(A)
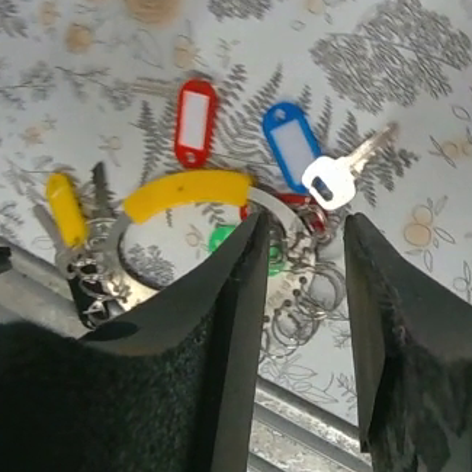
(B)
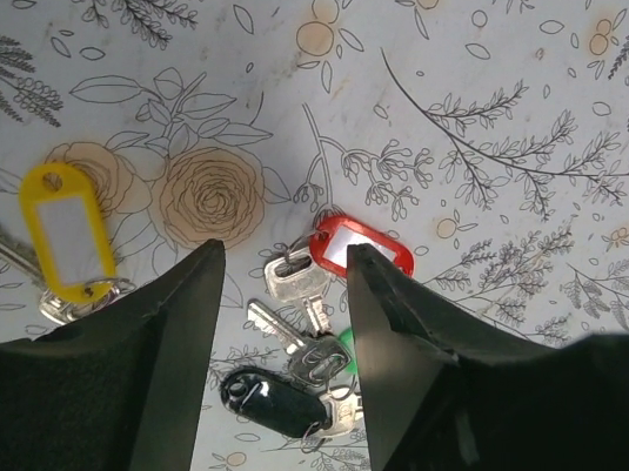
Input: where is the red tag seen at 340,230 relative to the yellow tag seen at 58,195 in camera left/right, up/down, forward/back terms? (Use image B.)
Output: right 9.1 centimeters; down 1.3 centimeters; forward 2.9 centimeters
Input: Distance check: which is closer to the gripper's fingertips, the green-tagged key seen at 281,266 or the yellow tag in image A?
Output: the green-tagged key
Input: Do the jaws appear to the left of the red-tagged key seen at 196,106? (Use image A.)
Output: no
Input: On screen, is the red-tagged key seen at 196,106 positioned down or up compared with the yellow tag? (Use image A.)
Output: up
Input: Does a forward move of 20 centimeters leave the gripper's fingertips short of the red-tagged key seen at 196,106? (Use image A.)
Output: no
